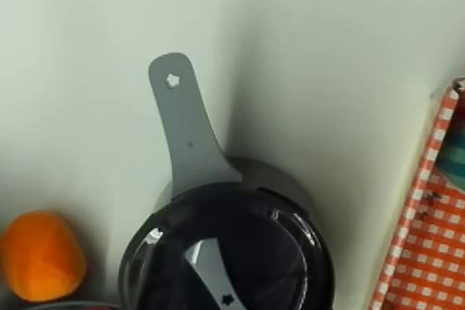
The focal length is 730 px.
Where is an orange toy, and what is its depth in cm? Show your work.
Position in the image: (40, 260)
Edges: (13, 222), (67, 294)
Span in the image = sqrt((67 - 13)^2 + (294 - 222)^2) = 90 px
True span ≈ 5.6 cm
Distance from the camera = focal length * true span / span in the image = 730 * 5.6 / 90 = 45.4 cm
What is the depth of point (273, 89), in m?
0.450
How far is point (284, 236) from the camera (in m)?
0.382
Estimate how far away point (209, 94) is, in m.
0.452
